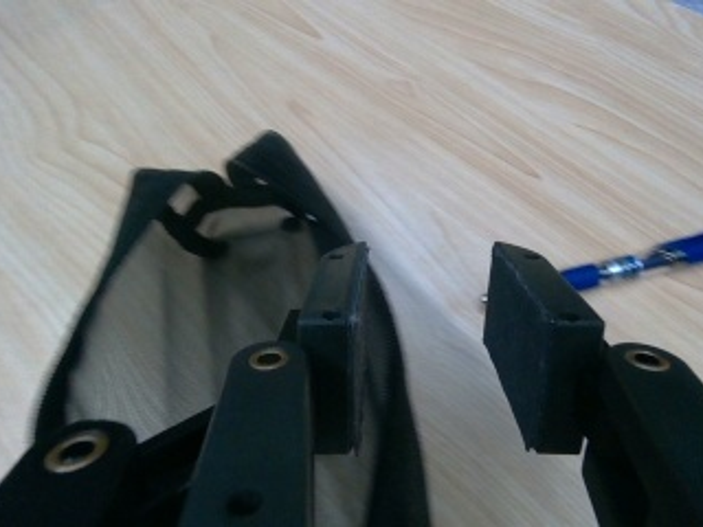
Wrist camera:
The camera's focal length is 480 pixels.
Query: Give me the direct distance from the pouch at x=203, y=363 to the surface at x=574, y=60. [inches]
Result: ~11.1in
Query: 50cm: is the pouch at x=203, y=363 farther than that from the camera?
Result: No
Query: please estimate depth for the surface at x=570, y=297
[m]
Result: ~0.077m
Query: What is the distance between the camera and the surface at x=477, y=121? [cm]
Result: ~27.5cm
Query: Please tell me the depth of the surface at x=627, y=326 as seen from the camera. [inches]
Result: ~8.1in
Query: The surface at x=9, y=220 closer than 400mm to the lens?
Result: Yes
